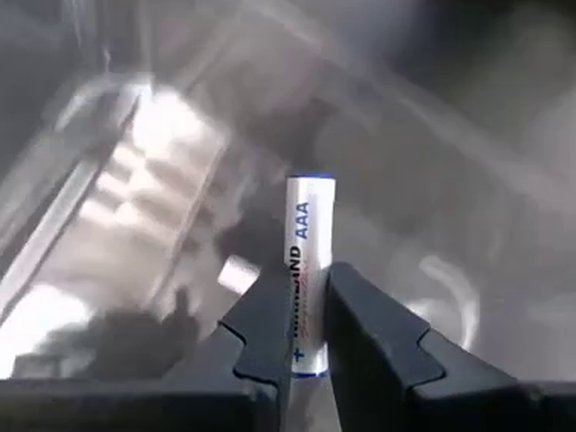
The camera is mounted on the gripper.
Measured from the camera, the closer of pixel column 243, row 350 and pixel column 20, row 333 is pixel column 243, row 350.
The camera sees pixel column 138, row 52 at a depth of 24.6 cm.
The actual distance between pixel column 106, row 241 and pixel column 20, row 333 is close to 5.1 cm.
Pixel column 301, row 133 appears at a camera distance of 26.4 cm.
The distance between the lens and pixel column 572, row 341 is 28.8 cm.
